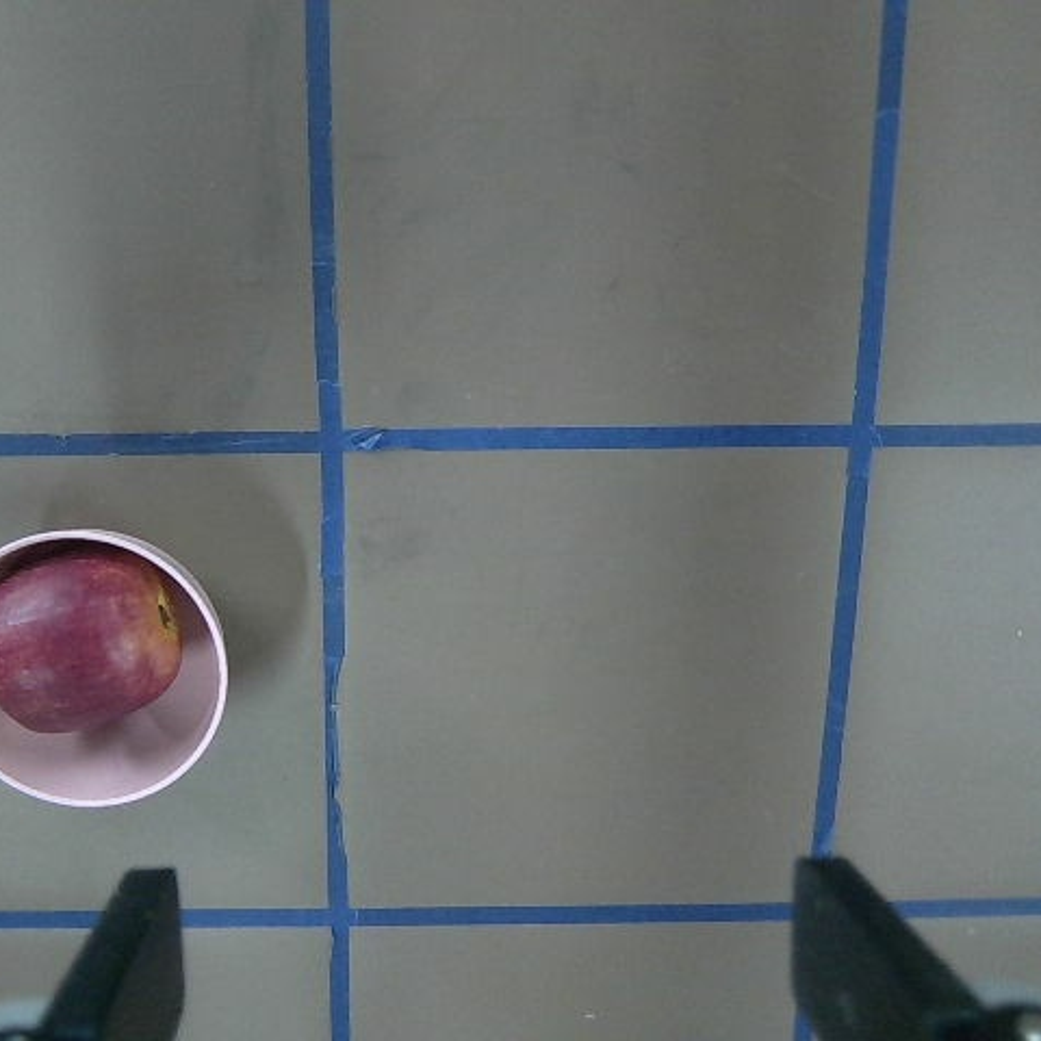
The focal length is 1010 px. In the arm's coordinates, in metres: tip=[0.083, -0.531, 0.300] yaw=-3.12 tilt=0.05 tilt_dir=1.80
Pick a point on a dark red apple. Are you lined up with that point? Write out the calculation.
Dark red apple: at (76, 627)
Going straight down, the gripper lands at: (430, 550)
Gap right in the image ≈ -0.140 m
Gap up in the image ≈ -0.016 m
Image right, in the arm's axes = (cos(yaw), sin(yaw)) = (cos(-3.12), sin(-3.12)) = (-1.000, -0.022)
Image up, in the arm's axes = (-sin(yaw), cos(yaw)) = (0.022, -1.000)
Move = gap right * image right + gap up * image up = -0.140 * (-1.000, -0.022) + (-0.016) * (0.022, -1.000) = (0.140, 0.019) m
Goal = tip + move = (0.083, -0.531) + (0.140, 0.019) = (0.223, -0.512) m
Distance to move = sqrt(0.140^2 + 0.019^2) = 0.141 m
Lined up (within 0.02 m)? 0.141 >= 0.02, so no
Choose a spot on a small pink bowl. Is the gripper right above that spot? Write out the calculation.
Small pink bowl: at (133, 757)
Going straight down, the gripper lands at: (430, 550)
Gap right in the image ≈ -0.133 m
Gap up in the image ≈ -0.084 m
Image right, in the arm's axes = (cos(yaw), sin(yaw)) = (cos(-3.12), sin(-3.12)) = (-1.000, -0.022)
Image up, in the arm's axes = (-sin(yaw), cos(yaw)) = (0.022, -1.000)
Move = gap right * image right + gap up * image up = -0.133 * (-1.000, -0.022) + (-0.084) * (0.022, -1.000) = (0.131, 0.087) m
Goal = tip + move = (0.083, -0.531) + (0.131, 0.087) = (0.214, -0.444) m
Distance to move = sqrt(0.131^2 + 0.087^2) = 0.157 m
Lined up (within 0.02 m)? 0.157 >= 0.02, so no
